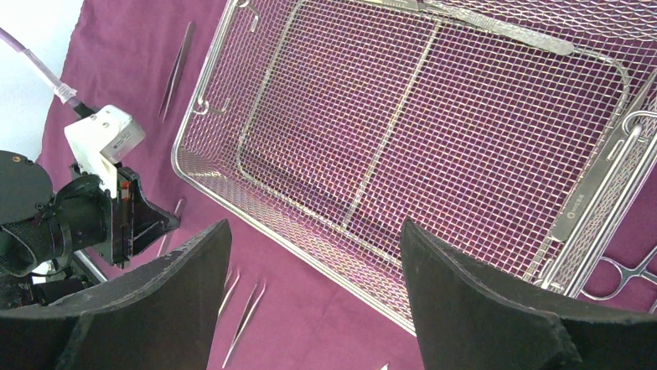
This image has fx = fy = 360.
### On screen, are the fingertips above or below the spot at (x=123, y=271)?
above

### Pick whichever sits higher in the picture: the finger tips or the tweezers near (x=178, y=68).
the tweezers near (x=178, y=68)

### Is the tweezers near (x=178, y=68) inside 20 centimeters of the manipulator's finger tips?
no

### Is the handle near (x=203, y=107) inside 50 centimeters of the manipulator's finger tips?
yes

